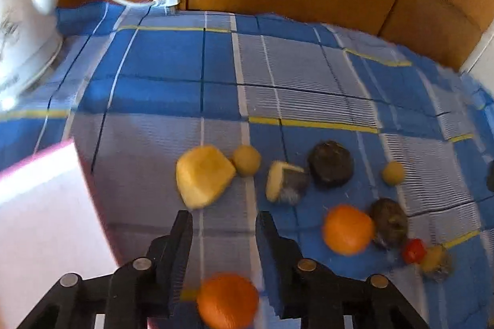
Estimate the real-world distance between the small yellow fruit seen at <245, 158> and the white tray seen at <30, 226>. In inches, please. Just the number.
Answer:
7.6
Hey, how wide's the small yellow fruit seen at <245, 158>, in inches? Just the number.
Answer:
1.0
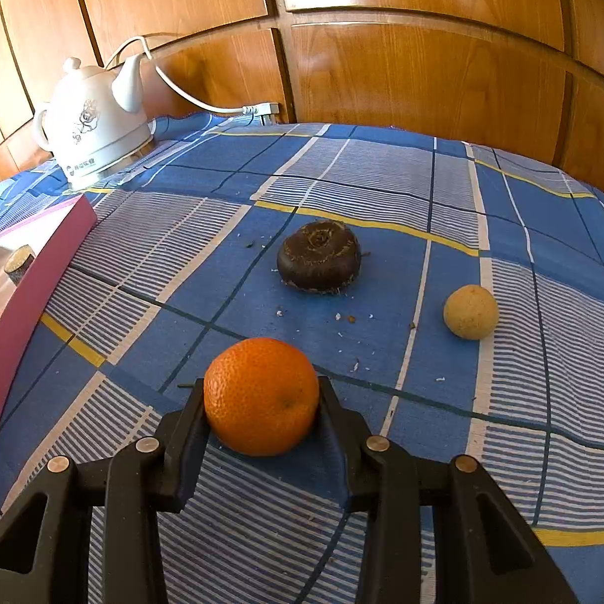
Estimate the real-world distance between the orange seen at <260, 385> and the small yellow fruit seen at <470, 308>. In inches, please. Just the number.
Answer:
3.9
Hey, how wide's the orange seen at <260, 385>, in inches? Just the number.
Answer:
1.5
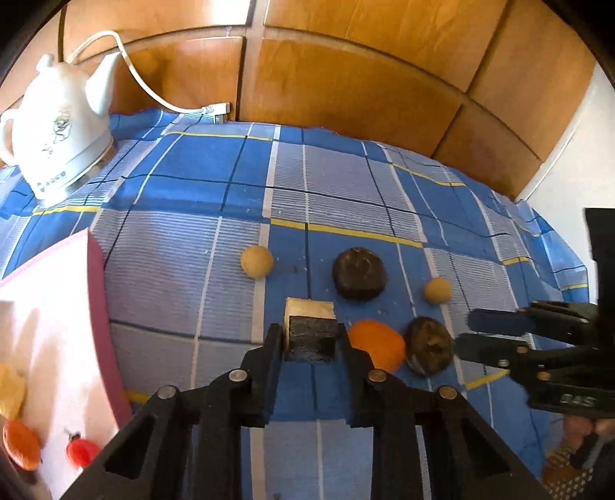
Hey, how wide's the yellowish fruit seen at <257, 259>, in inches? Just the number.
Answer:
0.9
